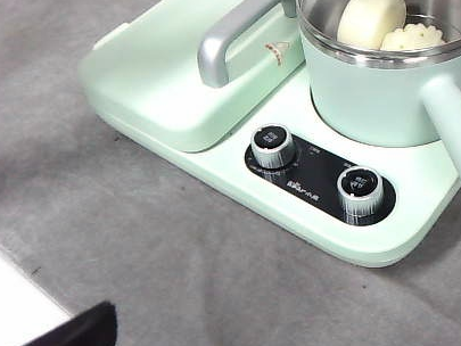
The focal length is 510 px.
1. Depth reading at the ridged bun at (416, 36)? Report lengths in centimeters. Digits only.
40.1
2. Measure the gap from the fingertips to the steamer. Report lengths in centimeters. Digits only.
26.6
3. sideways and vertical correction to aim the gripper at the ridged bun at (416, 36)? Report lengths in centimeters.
8.6 to the right, 4.1 up
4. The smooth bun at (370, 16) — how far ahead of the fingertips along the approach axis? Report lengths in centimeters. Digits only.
32.5
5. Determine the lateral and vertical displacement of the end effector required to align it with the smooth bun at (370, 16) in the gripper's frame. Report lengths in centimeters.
5.1 to the right, 5.6 up
